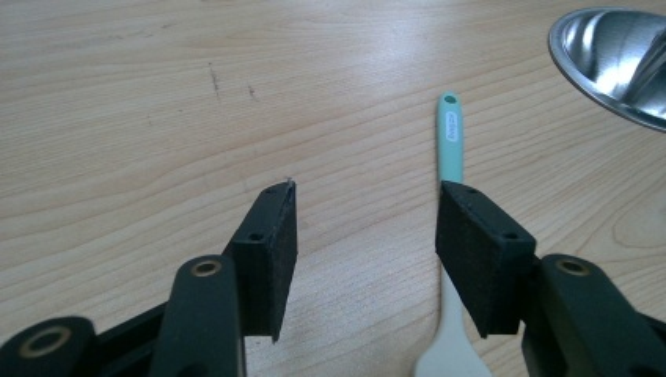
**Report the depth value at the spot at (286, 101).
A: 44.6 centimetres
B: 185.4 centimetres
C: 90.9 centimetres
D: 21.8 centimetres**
D

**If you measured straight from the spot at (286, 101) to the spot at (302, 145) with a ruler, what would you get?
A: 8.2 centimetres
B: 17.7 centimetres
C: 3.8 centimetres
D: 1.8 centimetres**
C

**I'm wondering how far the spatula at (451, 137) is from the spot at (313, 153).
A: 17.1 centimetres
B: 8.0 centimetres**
B

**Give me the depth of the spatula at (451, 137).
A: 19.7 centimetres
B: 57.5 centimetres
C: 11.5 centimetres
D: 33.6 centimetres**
A

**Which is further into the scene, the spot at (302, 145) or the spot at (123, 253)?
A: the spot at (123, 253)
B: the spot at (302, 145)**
B

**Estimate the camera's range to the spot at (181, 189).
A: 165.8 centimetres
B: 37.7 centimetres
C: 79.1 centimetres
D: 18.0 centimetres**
D

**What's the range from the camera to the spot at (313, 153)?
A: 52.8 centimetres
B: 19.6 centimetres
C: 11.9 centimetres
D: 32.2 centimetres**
B

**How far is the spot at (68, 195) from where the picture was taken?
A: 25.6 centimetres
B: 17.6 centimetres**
B

